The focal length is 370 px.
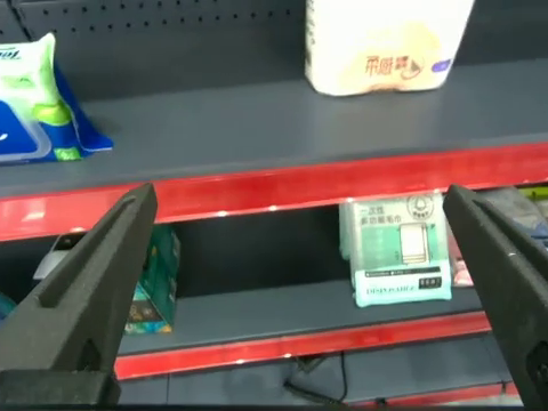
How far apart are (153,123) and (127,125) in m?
0.026

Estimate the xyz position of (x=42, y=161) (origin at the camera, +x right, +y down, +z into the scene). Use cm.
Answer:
(-21.1, -4.0, 34.2)

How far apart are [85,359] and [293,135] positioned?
0.975 ft

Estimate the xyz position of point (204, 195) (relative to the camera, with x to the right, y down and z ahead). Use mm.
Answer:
(-60, -8, 329)

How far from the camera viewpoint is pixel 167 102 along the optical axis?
404mm

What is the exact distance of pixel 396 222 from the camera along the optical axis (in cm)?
65.5

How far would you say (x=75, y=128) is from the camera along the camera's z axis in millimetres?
330

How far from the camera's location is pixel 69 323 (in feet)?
0.241

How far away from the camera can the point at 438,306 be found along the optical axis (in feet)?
2.135

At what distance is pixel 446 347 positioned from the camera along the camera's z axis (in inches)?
39.18

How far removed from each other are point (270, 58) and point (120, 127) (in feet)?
0.647

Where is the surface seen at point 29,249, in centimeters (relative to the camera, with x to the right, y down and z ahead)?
(-46.5, 8.4, 71.0)

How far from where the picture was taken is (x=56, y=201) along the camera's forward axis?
0.324 metres

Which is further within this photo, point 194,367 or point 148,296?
point 194,367

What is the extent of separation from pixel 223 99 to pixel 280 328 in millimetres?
409

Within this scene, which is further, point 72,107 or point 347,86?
point 347,86

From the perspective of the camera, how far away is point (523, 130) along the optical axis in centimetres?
34.8

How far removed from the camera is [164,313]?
2.009 ft

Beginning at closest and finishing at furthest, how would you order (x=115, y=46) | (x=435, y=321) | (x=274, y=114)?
(x=274, y=114), (x=115, y=46), (x=435, y=321)

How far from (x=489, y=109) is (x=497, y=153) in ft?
0.214

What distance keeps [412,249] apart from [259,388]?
22.02 inches

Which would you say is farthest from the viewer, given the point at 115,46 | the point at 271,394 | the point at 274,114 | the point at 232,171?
the point at 271,394

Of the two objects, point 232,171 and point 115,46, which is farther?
point 115,46
